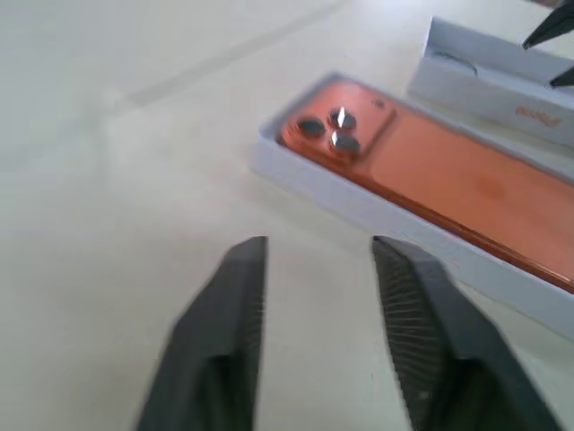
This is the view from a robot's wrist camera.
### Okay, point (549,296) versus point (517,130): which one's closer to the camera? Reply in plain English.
Point (549,296), it seems.

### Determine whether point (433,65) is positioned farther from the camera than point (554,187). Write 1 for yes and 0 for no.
1

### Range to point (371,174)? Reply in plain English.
Roughly 17.3 cm from the viewpoint.

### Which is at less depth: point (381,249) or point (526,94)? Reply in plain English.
Point (381,249) sits closer.

